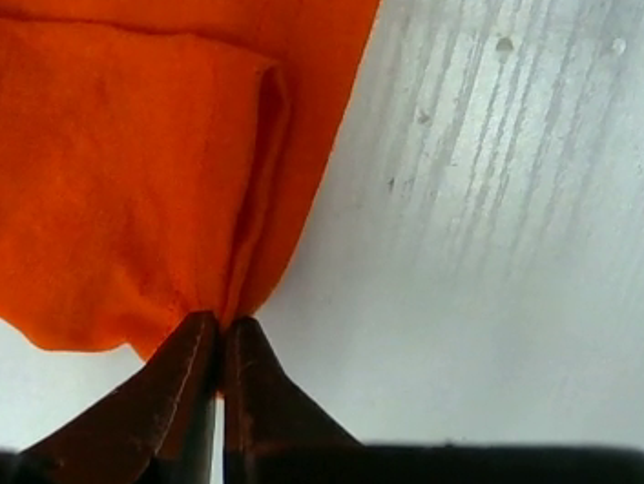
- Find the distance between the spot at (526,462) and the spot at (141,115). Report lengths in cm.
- 12.6 cm.
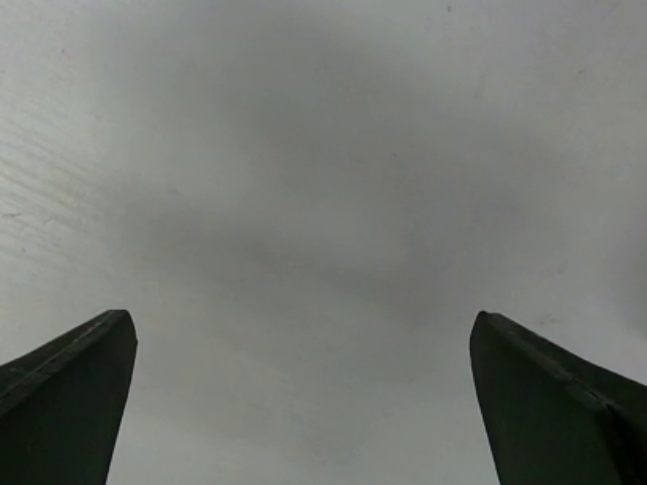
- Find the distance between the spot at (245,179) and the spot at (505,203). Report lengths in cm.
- 9.6 cm.
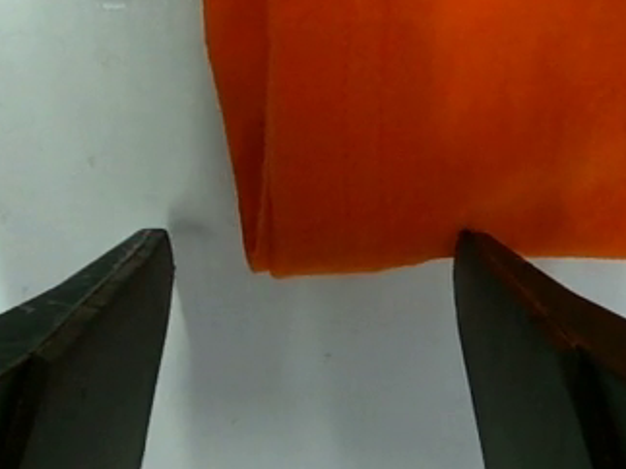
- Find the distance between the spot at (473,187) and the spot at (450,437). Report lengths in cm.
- 6.5 cm.
